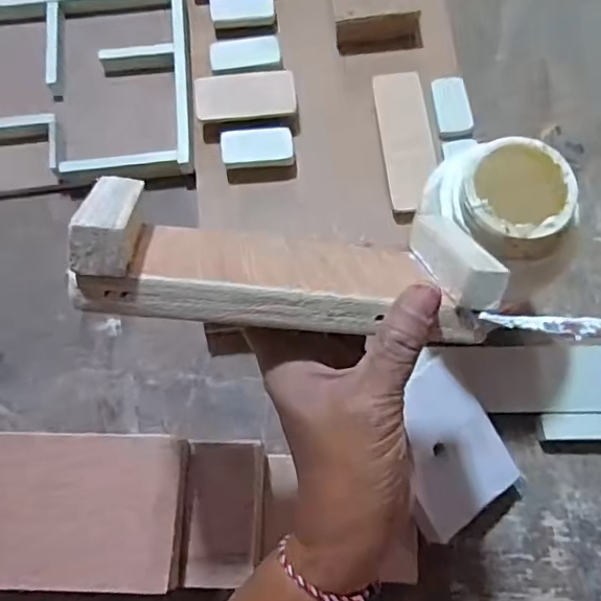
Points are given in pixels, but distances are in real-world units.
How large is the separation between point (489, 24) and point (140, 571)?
21.90 inches

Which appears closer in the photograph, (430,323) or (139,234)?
(430,323)

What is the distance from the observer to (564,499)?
43.2cm

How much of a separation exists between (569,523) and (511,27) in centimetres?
45.4

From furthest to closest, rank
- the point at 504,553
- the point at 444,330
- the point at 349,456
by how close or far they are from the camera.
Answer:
1. the point at 504,553
2. the point at 444,330
3. the point at 349,456

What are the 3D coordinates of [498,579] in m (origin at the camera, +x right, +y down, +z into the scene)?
(0.142, 0.200, 0.415)

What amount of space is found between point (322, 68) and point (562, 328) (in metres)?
0.401

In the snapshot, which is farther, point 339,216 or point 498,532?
point 339,216

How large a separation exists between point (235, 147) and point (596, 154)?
1.050 feet

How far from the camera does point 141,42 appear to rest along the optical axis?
22.01 inches

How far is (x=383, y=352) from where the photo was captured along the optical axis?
0.216m

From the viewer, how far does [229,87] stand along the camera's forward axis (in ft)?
1.687

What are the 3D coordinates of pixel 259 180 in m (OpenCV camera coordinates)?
(-0.035, -0.103, 0.503)

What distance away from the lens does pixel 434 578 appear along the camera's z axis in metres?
0.418

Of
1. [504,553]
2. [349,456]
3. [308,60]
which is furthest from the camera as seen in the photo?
[308,60]

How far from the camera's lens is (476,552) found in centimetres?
42.0

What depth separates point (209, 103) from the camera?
512 millimetres

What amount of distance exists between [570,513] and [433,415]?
0.457 feet

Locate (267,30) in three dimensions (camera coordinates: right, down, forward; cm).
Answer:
(-3.1, -25.0, 54.4)

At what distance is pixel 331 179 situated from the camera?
1.648 feet

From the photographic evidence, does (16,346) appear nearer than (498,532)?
No

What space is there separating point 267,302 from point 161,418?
0.893 ft

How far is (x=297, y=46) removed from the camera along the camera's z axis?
53.4cm
